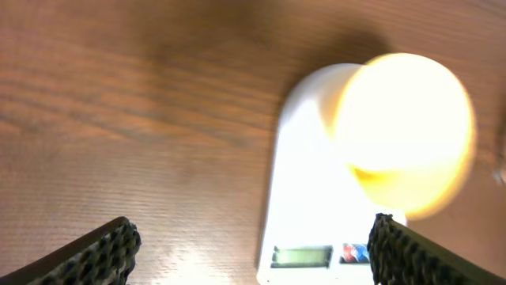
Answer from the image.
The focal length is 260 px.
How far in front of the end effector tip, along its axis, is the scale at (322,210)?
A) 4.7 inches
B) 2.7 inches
A)
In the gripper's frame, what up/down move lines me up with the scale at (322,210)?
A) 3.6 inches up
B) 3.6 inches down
B)
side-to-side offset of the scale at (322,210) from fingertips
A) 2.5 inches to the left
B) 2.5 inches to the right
B)
